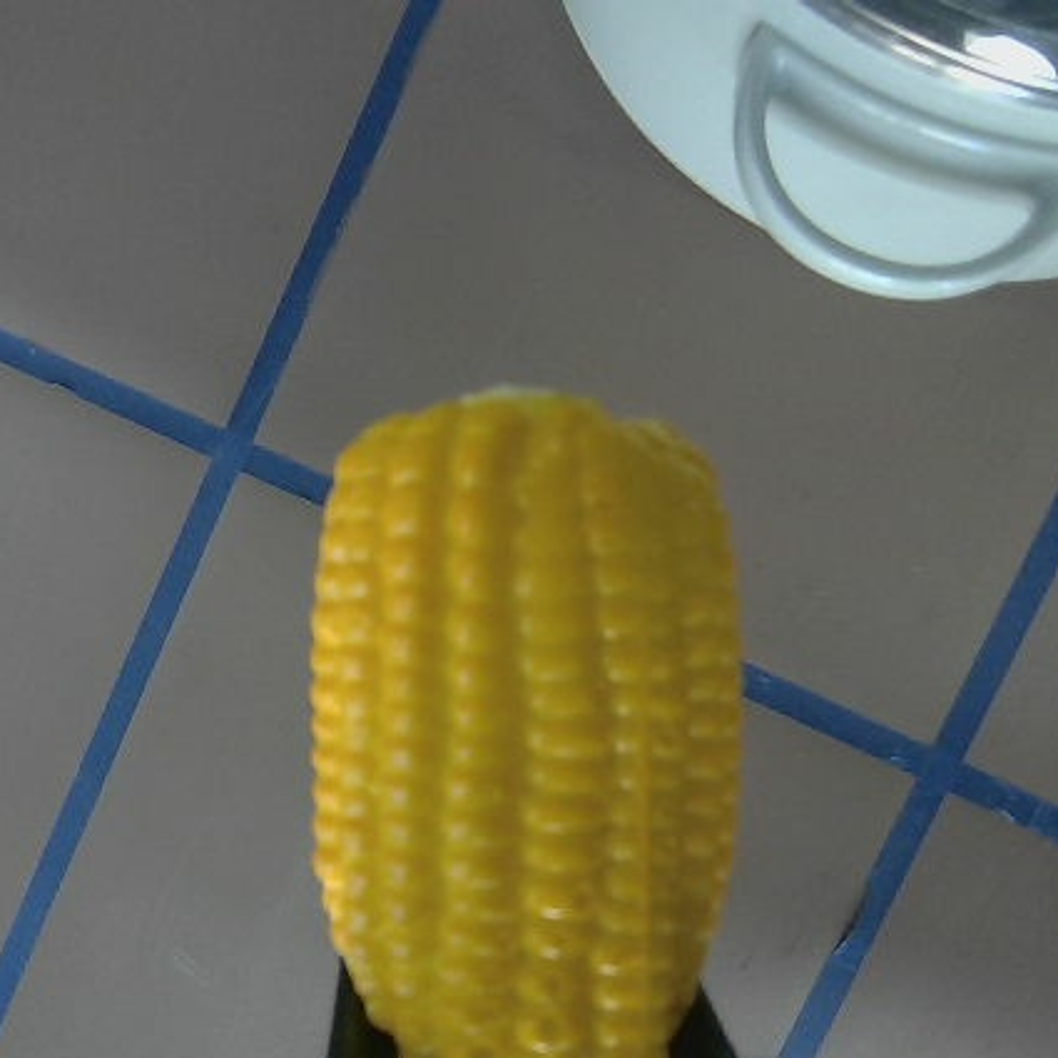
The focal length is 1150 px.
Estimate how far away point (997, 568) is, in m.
0.340
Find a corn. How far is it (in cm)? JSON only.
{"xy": [526, 621], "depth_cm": 13.0}
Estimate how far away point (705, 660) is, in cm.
13.3
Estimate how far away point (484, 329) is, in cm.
35.4
